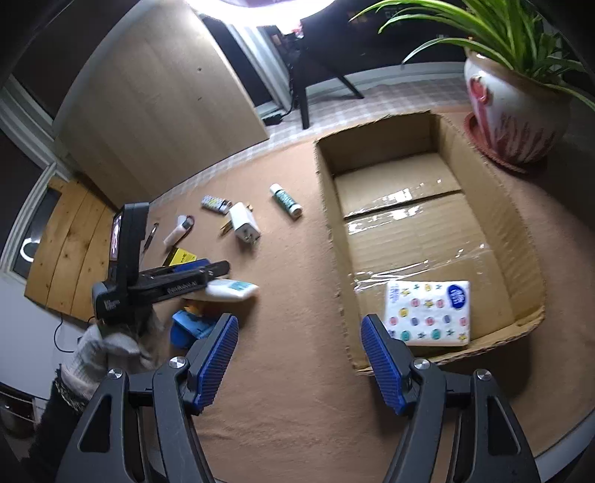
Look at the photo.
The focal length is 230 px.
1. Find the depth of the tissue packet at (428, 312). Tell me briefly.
Maybe 15.7 cm.
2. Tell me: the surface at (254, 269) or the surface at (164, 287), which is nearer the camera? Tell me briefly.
It looks like the surface at (164, 287) is nearer.
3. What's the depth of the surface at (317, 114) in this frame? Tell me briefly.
Its depth is about 40.6 cm.
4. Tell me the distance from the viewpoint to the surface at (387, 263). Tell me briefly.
I'd estimate 22.2 cm.
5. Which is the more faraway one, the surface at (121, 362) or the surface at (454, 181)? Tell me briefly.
The surface at (454, 181), by depth.
